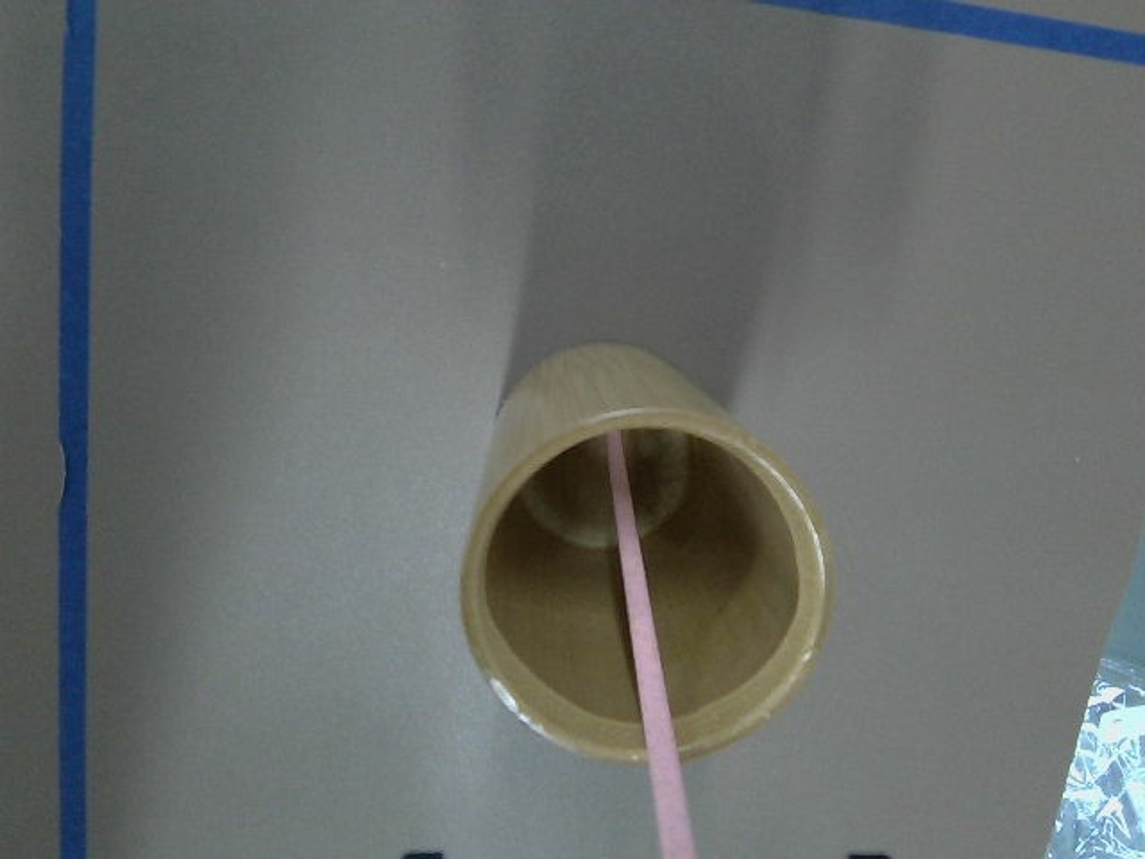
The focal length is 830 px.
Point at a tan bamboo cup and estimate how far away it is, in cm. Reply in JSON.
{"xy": [737, 555], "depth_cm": 23.1}
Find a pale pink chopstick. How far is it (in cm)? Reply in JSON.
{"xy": [673, 824], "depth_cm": 16.3}
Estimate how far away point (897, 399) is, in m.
0.30
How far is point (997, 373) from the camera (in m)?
0.30
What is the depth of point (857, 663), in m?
0.33
